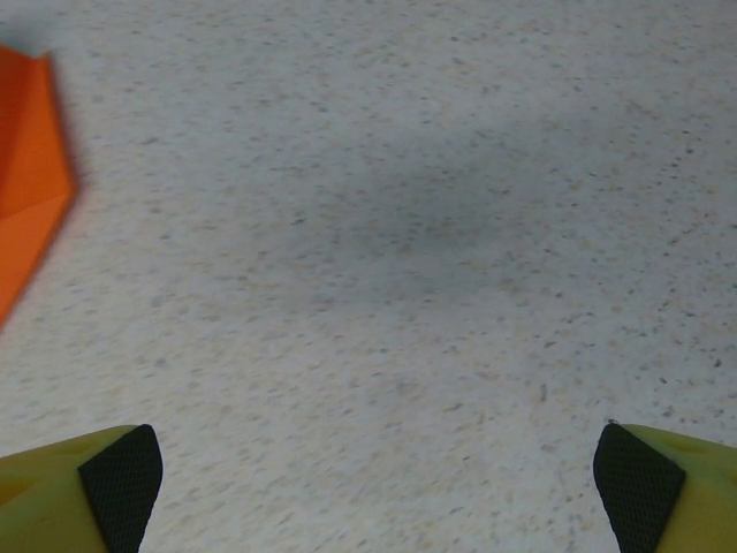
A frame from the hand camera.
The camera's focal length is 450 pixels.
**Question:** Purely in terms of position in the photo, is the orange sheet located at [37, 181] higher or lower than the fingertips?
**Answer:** The orange sheet located at [37, 181] is higher in the photo.

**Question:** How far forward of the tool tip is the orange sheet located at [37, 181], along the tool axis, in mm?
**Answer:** About 180mm along the axis.

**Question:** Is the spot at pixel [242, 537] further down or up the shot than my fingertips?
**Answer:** In the shot, the spot at pixel [242, 537] appears further down.

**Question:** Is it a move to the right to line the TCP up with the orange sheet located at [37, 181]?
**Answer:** no

